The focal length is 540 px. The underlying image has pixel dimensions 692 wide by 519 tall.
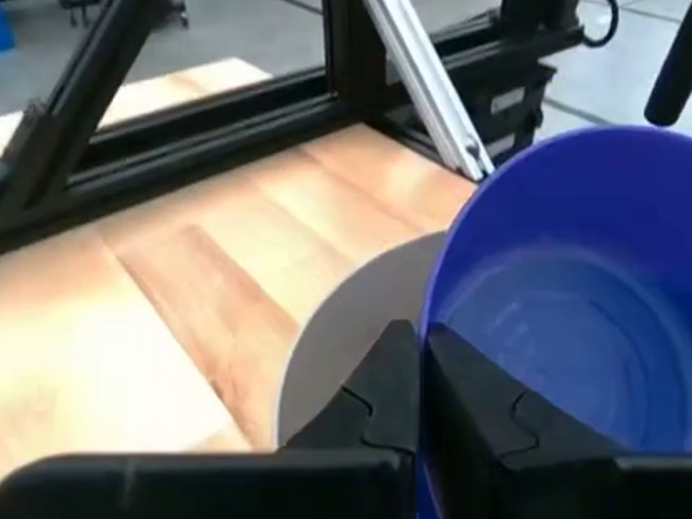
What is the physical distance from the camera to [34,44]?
287.8 cm

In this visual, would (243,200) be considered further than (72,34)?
No

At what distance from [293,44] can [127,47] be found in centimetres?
280.7

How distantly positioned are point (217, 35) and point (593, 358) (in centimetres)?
322.0

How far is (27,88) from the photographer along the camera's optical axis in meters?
2.411

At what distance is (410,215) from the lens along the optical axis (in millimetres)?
304

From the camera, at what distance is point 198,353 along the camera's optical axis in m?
0.229

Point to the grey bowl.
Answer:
(351, 340)

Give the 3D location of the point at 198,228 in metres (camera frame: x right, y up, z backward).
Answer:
(-0.080, 0.017, -0.297)

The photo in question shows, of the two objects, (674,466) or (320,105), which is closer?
(674,466)

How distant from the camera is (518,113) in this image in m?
0.492

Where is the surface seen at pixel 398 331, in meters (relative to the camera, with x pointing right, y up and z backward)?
(0.010, -0.013, -0.100)

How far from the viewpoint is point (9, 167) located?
0.901 ft

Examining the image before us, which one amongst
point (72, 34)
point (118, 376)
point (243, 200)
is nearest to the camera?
point (118, 376)

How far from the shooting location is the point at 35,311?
0.250 m

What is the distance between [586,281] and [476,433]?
0.093 metres

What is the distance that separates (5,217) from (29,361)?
3.52 inches

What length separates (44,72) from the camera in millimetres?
2554
